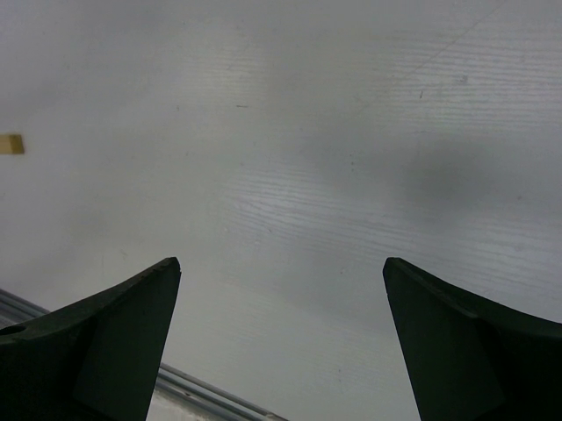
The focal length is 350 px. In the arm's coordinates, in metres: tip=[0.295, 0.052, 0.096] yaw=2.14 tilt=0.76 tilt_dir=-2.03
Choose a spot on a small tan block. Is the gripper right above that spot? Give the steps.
Small tan block: at (10, 140)
Going straight down, the gripper lands at: (349, 216)
Gap right in the picture ~ -0.380 m
Gap up in the picture ~ 0.054 m
Picture right, in the arm's axes = (cos(yaw), sin(yaw)) = (cos(2.14), sin(2.14)) = (-0.539, 0.842)
Picture up, in the arm's axes = (-sin(yaw), cos(yaw)) = (-0.842, -0.539)
Move = gap right * picture right + gap up * picture up = -0.380 * (-0.539, 0.842) + 0.054 * (-0.842, -0.539) = (0.159, -0.349) m
New position = tip + move = (0.295, 0.052) + (0.159, -0.349) = (0.454, -0.297) m
Length of the move = sqrt(0.159**2 + (-0.349)**2) = 0.384 m
Lined up (within 0.02 m)? 0.384 >= 0.02, so no
